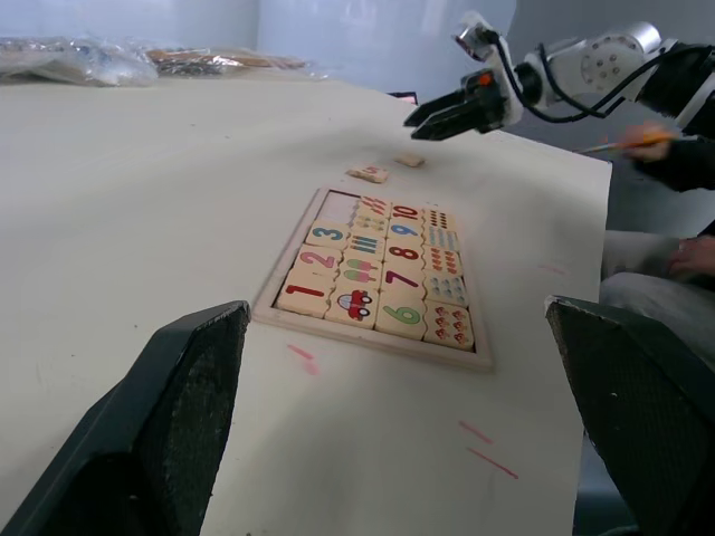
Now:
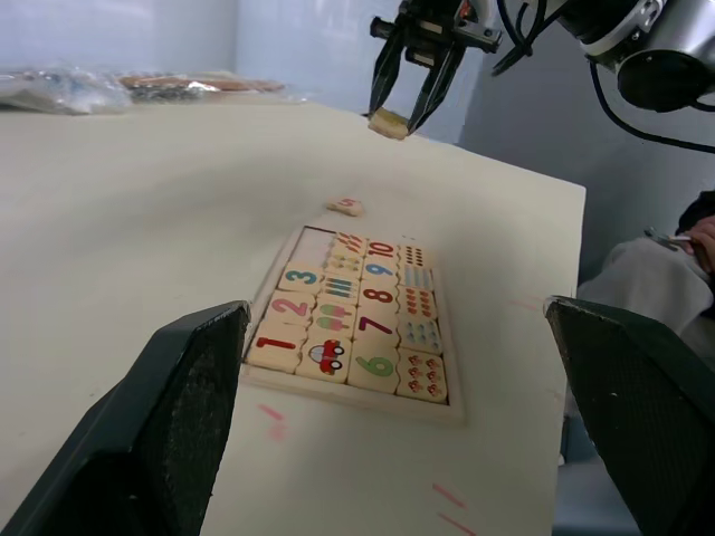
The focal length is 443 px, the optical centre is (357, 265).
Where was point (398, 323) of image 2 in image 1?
[424, 278]
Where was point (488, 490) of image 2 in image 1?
[516, 430]
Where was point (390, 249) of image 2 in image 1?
[414, 212]
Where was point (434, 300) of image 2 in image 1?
[459, 259]
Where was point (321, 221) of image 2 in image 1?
[345, 186]
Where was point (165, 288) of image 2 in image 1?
[196, 239]
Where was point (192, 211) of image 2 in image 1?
[220, 173]
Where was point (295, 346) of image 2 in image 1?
[324, 294]
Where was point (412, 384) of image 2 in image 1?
[439, 332]
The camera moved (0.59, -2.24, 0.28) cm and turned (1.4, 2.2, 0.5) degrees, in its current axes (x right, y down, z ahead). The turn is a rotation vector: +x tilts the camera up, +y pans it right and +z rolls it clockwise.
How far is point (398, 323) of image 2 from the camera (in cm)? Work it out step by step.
In image 1: (424, 278)
Lens distortion: small
Without the rotation = (424, 278) rotated by (-1.4, -2.2, -0.5) degrees = (407, 288)
Shift in y = 288 - 323 = -35 px
Pixels from centre = 288 - 265 = 23 px
Depth = (focal length · move down - pixels from centre · move ahead) / shift = (443 · (-2.24) - 23 · 0.28) / (-35) = (-992.32 - 6.44) / (-35) = -998.76 / (-35) = 28.5 cm
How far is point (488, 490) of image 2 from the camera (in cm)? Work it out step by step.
In image 1: (516, 430)
Lens distortion: small
Without the rotation = (516, 430) rotated by (-1.4, -2.2, -0.5) degrees = (500, 439)
Shift in y = 439 - 490 = -51 px
Pixels from centre = 439 - 265 = 174 px
Depth = (focal length · move down - pixels from centre · move ahead) / shift = (443 · (-2.24) - 174 · 0.28) / (-51) = (-992.32 - 48.72) / (-51) = -1041.04 / (-51) = 20.4 cm
